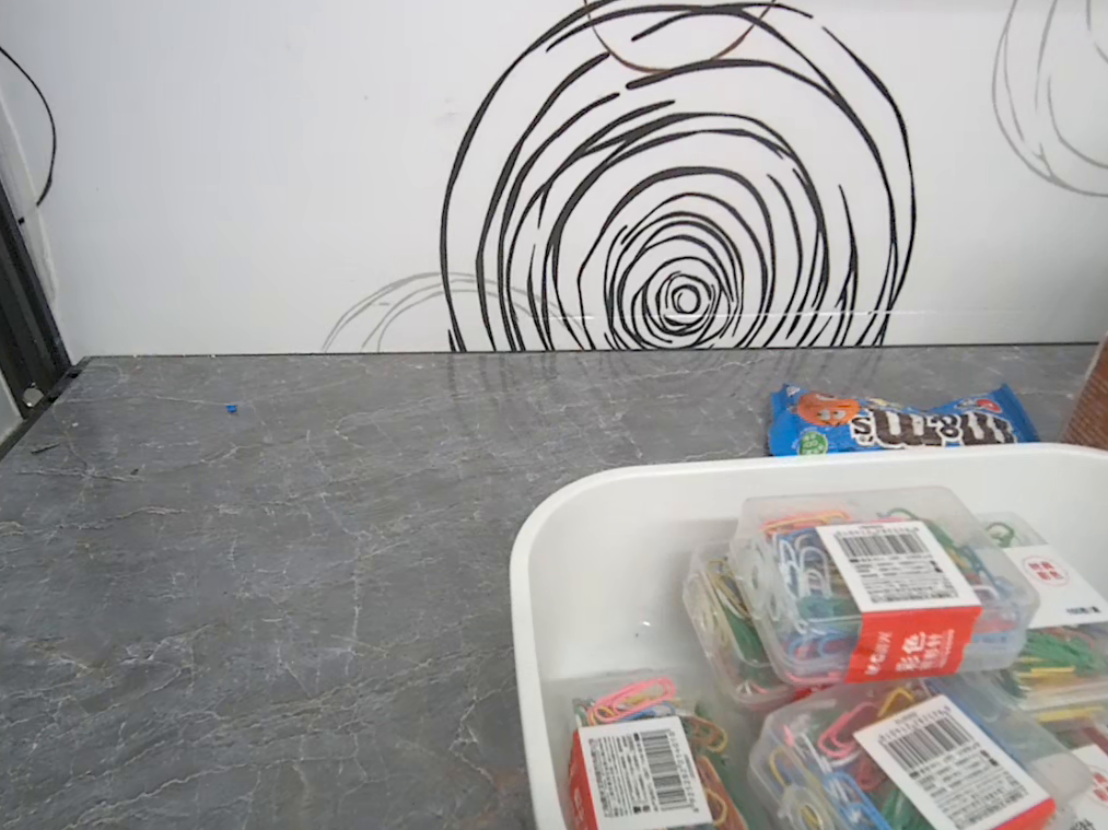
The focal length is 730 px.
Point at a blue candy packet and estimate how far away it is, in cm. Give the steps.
Location: (820, 423)
Endpoints: (769, 420), (1030, 420)
Apparent span = 1030 - 769 = 261 px
True span ≈ 13.1 cm
Depth = focal length × true span / apparent span = 730 × 13.1 / 261 = 36.6 cm
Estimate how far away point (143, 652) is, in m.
0.282
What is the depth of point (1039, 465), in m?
0.268
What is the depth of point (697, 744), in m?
0.222
